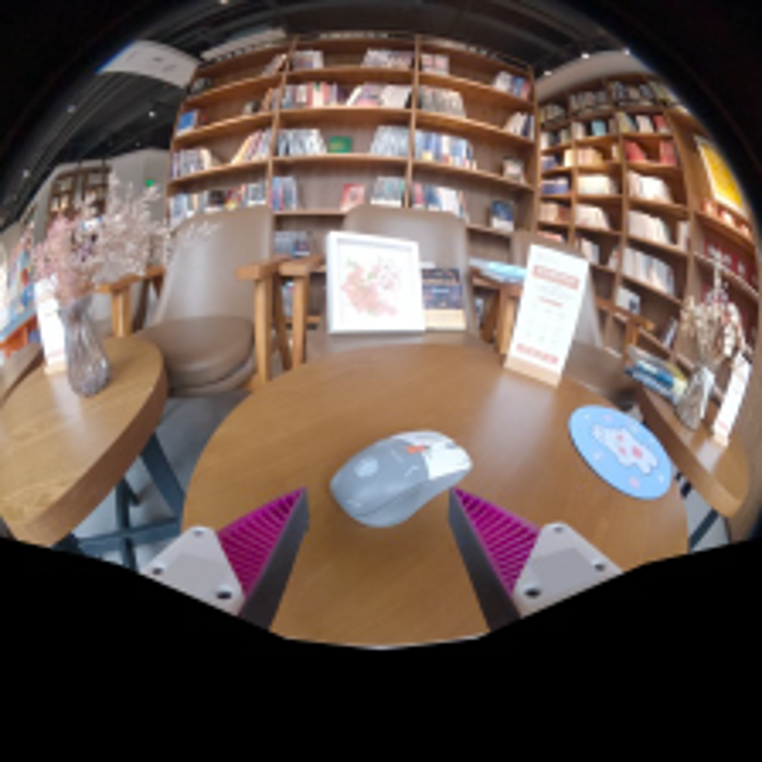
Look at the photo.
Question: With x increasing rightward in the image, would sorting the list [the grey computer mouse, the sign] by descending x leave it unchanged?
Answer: no

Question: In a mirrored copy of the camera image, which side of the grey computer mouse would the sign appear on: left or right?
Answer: left

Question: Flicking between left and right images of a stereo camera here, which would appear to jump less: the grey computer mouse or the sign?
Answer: the sign

